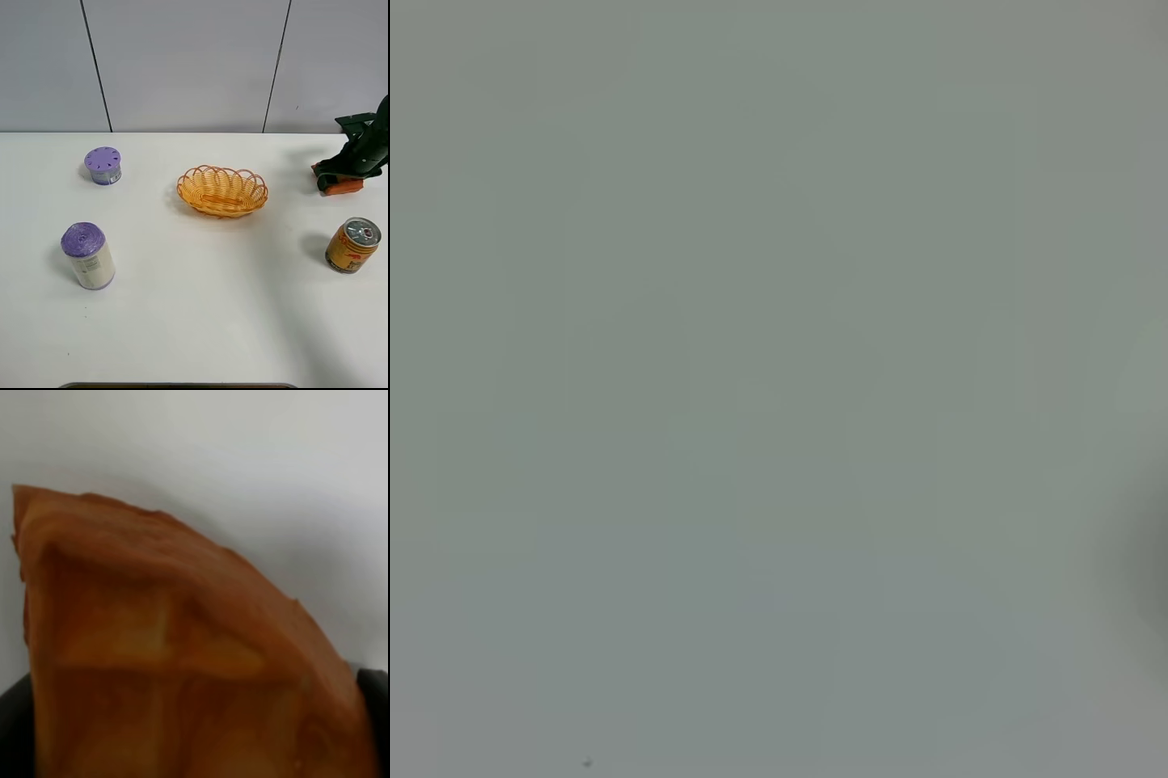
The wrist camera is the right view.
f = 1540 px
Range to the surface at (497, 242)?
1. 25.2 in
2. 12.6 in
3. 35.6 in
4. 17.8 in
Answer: 4
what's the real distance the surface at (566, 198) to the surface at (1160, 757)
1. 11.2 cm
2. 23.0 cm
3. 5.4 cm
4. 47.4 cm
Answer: 2
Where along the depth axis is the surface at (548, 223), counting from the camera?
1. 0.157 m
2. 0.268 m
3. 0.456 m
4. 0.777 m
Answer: 3
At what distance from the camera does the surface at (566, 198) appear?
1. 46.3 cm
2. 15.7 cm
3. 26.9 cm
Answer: 1
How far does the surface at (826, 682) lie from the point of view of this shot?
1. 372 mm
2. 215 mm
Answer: 1
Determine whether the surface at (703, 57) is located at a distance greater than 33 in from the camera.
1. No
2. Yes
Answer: 1
